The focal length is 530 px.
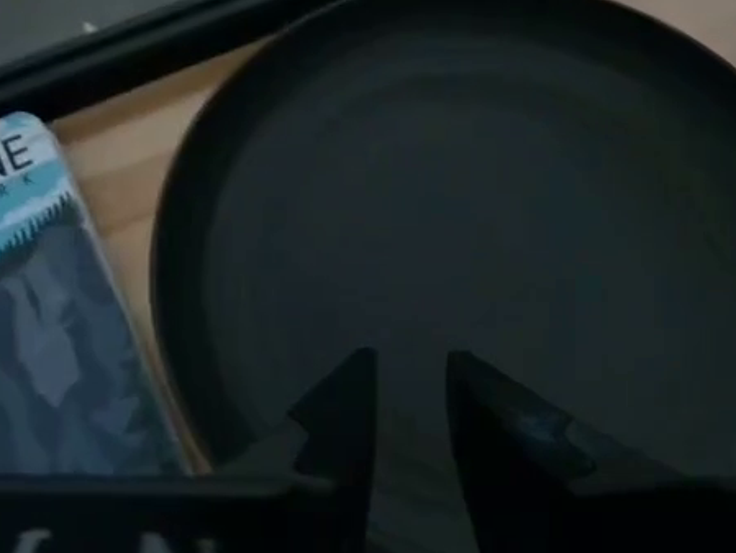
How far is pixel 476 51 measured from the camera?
0.24 meters

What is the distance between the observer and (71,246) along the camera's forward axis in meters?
0.21

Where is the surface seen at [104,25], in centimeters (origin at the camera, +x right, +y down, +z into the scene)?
(-12.7, -12.1, 25.6)

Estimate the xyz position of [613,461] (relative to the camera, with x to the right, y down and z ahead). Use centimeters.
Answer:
(2.9, 2.2, 6.2)

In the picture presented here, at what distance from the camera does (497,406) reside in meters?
0.08

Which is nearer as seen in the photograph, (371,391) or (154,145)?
(371,391)

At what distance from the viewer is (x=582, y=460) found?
0.06m

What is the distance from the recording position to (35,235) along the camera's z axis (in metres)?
0.21

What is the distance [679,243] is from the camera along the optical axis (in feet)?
0.70

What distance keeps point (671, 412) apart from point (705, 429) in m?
0.01

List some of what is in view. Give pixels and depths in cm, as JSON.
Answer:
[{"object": "plate", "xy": [530, 202], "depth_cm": 22.2}]

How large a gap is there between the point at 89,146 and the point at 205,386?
13.2cm

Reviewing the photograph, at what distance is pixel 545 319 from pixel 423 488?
0.08 meters

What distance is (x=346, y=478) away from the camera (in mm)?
61

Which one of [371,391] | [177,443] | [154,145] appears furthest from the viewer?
[154,145]

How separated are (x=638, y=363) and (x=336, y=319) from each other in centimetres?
11.4

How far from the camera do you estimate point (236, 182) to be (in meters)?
0.21

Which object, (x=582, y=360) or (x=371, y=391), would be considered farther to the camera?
(x=582, y=360)
